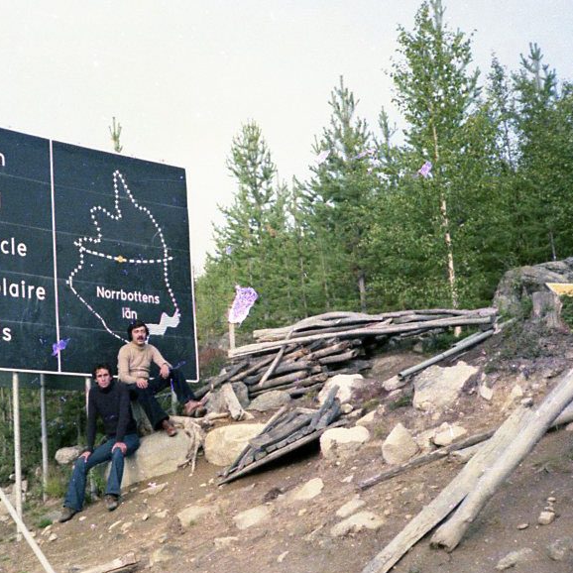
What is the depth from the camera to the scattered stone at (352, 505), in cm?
875.8
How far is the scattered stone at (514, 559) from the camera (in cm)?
663.3
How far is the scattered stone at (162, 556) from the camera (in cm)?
980.5
